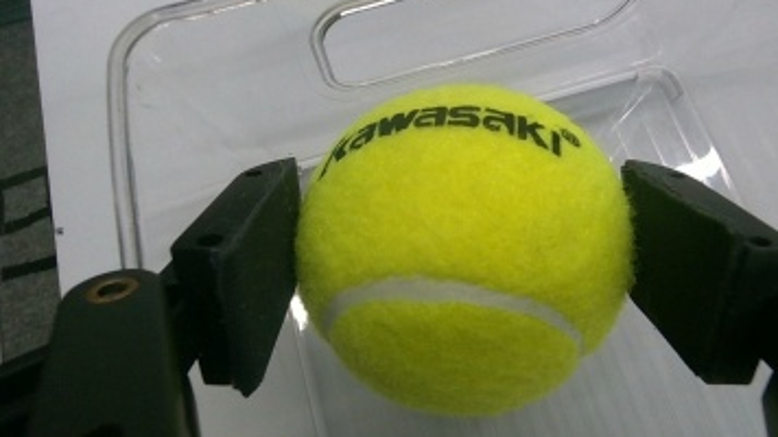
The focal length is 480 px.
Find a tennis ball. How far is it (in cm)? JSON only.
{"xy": [464, 228], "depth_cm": 7.9}
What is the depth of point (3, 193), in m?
0.88
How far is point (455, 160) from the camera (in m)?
0.08
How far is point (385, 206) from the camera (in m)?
0.08
